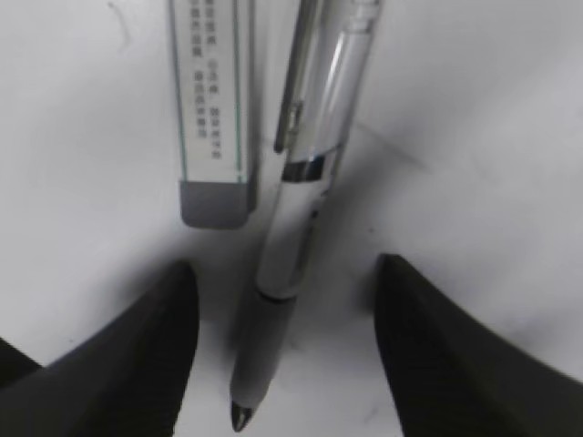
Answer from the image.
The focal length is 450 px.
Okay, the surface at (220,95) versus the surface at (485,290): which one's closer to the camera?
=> The surface at (220,95)
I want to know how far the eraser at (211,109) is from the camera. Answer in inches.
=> ~3.6 inches
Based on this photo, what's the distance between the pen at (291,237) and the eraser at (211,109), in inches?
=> ~1.4 inches
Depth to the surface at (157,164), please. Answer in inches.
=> ~4.2 inches
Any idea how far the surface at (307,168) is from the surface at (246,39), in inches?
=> ~1.2 inches
